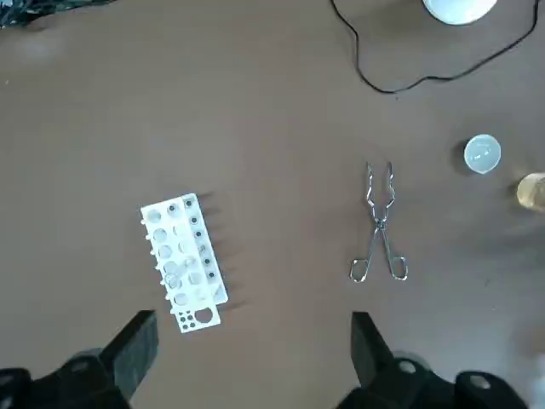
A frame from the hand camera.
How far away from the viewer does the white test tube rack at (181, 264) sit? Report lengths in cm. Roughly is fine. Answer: 54cm
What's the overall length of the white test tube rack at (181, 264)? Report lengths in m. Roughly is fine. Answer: 0.22m
